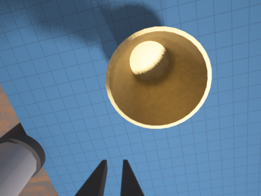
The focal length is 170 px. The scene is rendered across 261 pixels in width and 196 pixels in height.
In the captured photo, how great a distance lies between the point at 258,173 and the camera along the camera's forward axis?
1.034 ft

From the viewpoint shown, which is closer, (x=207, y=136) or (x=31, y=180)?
(x=207, y=136)

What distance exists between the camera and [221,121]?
0.279m

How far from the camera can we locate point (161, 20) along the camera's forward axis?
227 millimetres

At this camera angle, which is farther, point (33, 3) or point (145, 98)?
point (33, 3)

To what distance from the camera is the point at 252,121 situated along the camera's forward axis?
0.277 meters

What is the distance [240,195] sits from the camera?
0.336 meters

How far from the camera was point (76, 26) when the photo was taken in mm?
234

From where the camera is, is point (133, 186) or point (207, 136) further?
point (207, 136)

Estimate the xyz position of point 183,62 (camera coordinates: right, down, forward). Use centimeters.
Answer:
(5.7, -3.9, 18.8)

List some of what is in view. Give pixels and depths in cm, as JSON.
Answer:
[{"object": "cup", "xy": [159, 77], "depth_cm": 25.0}]

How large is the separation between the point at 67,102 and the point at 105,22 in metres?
0.135

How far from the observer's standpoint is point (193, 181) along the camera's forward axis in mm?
327

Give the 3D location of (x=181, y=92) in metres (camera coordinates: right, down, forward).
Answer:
(0.054, -0.006, 0.183)

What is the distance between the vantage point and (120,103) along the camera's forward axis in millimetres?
160

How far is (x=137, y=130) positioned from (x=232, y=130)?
0.158 m

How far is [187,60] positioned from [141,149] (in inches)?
7.44

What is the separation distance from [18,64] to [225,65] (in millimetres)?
302
